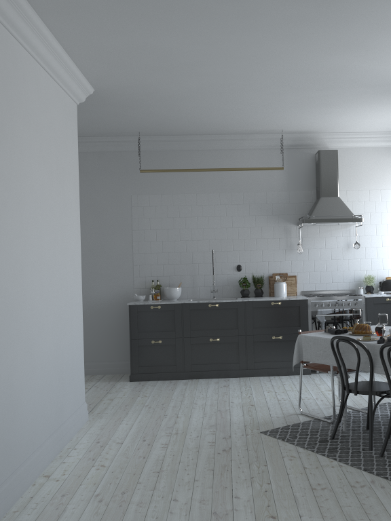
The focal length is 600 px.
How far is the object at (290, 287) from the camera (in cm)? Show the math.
Endpoints: (269, 286), (297, 286)
Actual span ≈ 39.4 cm
Apparent span = 297 − 269 = 28 px
Depth = focal length × actual span ÷ apparent span = 600 × 39.4 ÷ 28 = 844.3 cm
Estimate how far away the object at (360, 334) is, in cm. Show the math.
Endpoints: (348, 333), (376, 335)
Actual span ≈ 25.4 cm
Apparent span = √((376 − 348)² + (335 − 333)²) = 28 px
Depth = focal length × actual span ÷ apparent span = 600 × 25.4 ÷ 28 = 544.3 cm
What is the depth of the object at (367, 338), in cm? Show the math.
Endpoints: (356, 338), (379, 338)
Actual span ≈ 19.1 cm
Apparent span = 379 − 356 = 23 px
Depth = focal length × actual span ÷ apparent span = 600 × 19.1 ÷ 23 = 498.3 cm
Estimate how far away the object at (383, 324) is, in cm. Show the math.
Endpoints: (383, 313), (382, 335)
Actual span ≈ 19.1 cm
Apparent span = √((383 − 382)² + (335 − 313)²) = 22 px
Depth = focal length × actual span ÷ apparent span = 600 × 19.1 ÷ 22 = 520.9 cm
